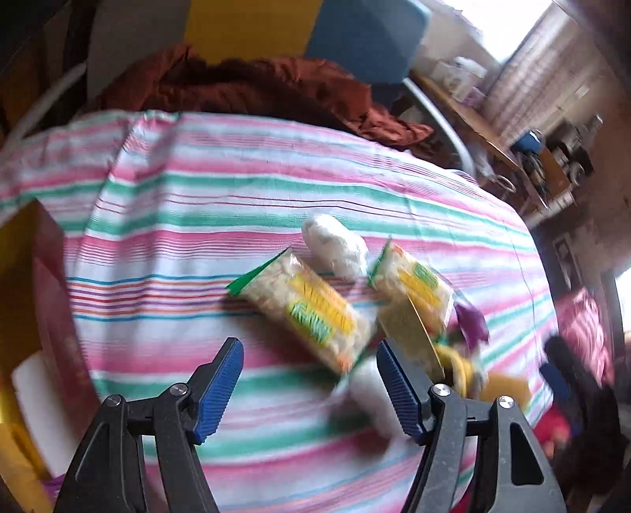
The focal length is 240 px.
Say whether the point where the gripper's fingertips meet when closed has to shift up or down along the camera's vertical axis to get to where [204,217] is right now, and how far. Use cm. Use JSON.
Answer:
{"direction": "up", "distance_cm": 8.6}

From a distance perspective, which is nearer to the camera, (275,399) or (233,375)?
(233,375)

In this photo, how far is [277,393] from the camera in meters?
0.165

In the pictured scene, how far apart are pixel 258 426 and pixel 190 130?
31.6cm

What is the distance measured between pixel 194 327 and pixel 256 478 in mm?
125

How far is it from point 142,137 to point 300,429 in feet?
1.150

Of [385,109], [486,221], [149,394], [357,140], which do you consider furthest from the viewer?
[385,109]

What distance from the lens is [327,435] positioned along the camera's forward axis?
0.162 meters

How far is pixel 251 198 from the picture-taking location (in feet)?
0.721

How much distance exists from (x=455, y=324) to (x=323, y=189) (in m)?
0.223

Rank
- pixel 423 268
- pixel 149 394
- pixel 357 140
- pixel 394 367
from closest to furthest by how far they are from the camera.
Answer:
pixel 394 367 < pixel 149 394 < pixel 423 268 < pixel 357 140

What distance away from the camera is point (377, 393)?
162 millimetres

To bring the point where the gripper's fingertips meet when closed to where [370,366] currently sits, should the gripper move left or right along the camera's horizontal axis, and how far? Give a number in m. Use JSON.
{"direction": "right", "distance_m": 0.045}

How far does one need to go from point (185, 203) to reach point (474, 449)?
42.2 centimetres

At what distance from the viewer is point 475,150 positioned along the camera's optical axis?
787 mm

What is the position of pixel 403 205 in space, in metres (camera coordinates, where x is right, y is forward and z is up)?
(0.124, 0.295, 0.092)

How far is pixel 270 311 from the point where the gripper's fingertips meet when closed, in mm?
52

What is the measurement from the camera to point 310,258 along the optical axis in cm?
21.7

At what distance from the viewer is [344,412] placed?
0.572 feet

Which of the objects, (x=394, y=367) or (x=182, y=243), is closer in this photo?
(x=394, y=367)

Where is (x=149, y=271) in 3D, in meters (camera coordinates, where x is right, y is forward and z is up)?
(-0.127, 0.161, 0.003)

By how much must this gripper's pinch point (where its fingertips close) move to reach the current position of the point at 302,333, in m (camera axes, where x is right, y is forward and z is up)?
(-0.005, 0.042, -0.007)

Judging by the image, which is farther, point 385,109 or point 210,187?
point 385,109

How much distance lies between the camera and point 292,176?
0.247m

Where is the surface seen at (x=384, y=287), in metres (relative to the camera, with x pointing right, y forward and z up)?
(0.070, 0.221, -0.011)

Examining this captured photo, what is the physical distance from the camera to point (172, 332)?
153mm

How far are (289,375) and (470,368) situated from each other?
6.29 inches
